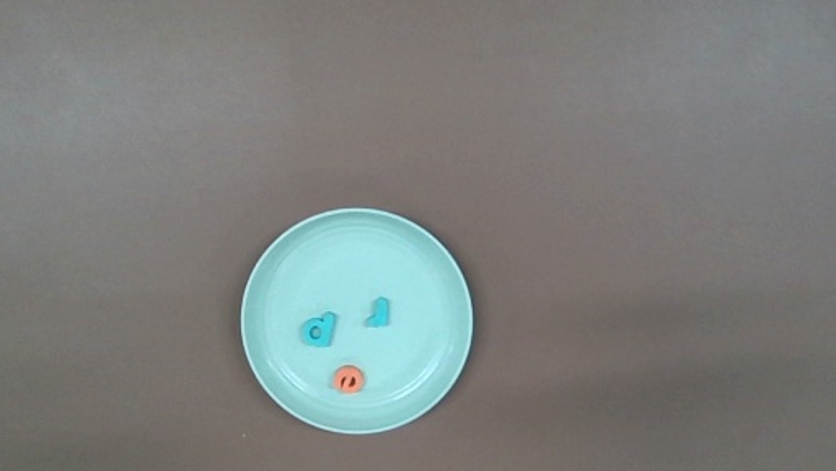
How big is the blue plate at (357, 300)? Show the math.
Real span ≈ 19.8 cm
Opposite edges: (242, 321), (471, 321)
Span in the image = 471 − 242 = 229 px
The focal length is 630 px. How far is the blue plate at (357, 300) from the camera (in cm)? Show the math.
Distance = focal length × real span ÷ span in the image = 630 × 19.8 ÷ 229 = 54.5 cm
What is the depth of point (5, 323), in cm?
56.1
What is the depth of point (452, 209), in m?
0.551
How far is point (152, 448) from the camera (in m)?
0.588
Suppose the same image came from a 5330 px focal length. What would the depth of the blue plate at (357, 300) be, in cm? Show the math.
Distance = focal length × real span ÷ span in the image = 5330 × 19.8 ÷ 229 = 460.8 cm
